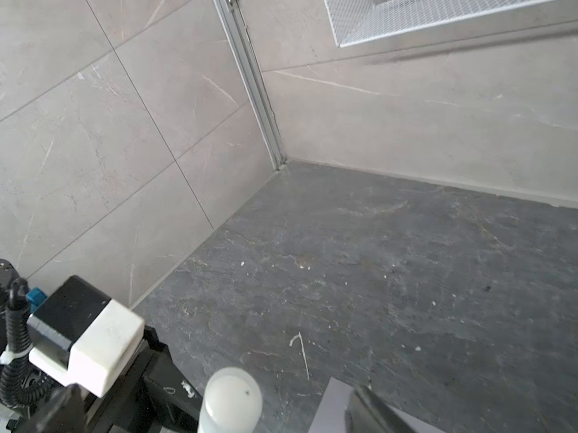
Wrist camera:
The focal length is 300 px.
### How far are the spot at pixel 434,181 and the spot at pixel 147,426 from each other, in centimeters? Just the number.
60.9

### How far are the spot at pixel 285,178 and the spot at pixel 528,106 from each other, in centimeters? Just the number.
45.7

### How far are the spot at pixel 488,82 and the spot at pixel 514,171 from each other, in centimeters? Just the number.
14.4

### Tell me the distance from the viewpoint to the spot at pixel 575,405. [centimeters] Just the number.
36.3

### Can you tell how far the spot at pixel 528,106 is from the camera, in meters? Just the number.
0.515

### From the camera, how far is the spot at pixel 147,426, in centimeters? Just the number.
20.0

